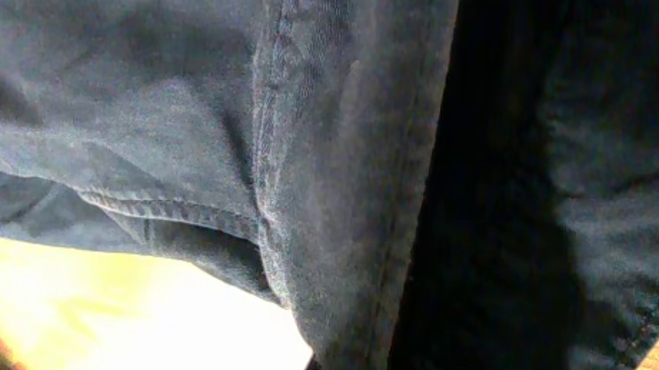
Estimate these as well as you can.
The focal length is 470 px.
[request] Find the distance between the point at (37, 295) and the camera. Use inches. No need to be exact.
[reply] 14 inches
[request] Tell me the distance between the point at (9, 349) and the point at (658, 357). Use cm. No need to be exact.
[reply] 51 centimetres
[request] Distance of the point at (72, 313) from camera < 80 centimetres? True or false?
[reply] True
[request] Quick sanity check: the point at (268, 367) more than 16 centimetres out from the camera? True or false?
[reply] True
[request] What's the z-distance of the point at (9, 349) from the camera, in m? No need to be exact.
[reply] 0.45 metres
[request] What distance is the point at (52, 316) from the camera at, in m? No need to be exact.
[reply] 0.37 metres
